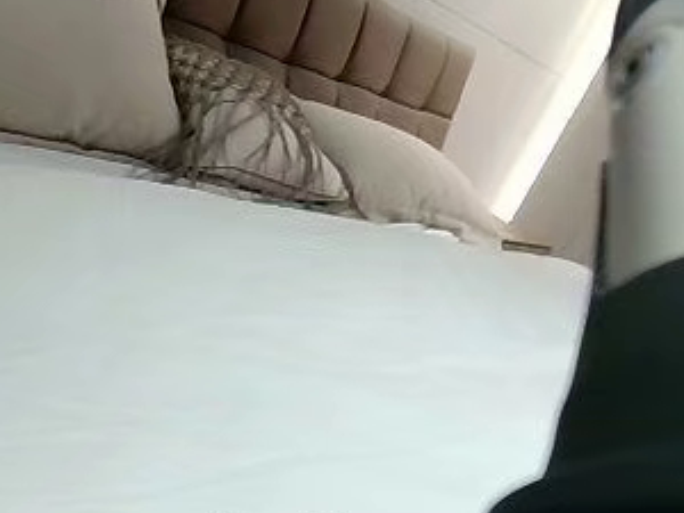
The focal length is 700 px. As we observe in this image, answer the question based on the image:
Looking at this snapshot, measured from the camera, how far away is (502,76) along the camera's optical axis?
8.492ft

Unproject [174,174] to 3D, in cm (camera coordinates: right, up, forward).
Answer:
(-27.5, 13.2, 117.4)

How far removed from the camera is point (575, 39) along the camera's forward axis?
2.766 metres

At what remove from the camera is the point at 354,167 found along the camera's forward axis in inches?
58.53

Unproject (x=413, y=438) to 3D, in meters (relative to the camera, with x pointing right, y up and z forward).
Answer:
(0.049, -0.122, 0.456)

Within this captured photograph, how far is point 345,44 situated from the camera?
1822mm

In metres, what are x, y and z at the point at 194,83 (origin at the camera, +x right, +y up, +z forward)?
(-0.260, 0.301, 1.292)

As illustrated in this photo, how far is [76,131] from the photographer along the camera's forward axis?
1.079 m

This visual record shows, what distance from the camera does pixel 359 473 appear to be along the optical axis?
39.8 centimetres

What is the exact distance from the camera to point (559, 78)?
282.7cm

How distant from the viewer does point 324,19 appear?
1751mm

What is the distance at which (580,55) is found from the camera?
110.42 inches
